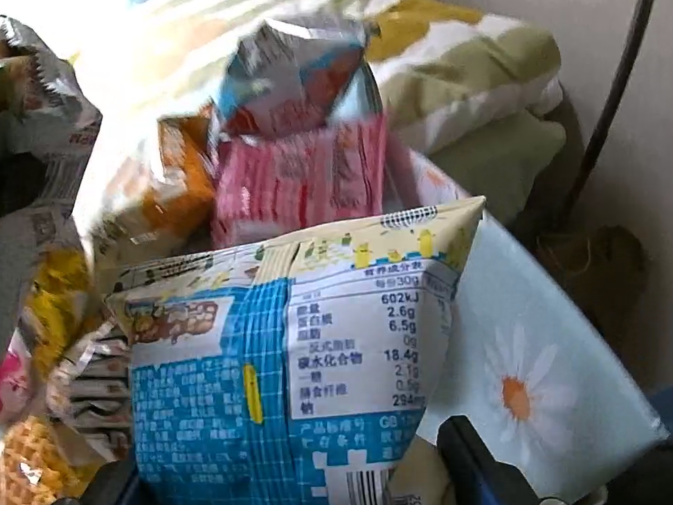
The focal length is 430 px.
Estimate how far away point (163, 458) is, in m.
0.084
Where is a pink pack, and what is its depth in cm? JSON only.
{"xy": [276, 188], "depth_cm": 18.3}
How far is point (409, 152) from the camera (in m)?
0.178
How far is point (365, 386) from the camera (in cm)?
7.6
